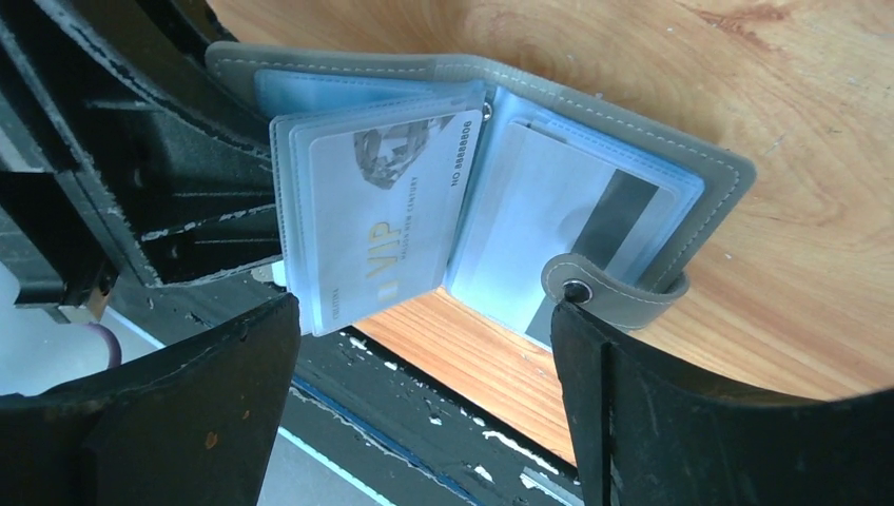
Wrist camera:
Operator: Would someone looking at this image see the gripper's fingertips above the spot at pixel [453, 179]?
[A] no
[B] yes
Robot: [A]
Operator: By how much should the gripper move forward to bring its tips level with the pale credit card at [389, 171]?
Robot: 19mm
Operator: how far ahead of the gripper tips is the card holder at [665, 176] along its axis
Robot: 14mm
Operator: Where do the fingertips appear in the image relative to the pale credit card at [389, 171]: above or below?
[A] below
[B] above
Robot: [A]
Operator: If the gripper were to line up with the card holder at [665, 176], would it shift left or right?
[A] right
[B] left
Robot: [A]
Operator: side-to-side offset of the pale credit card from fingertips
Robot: left: 9mm
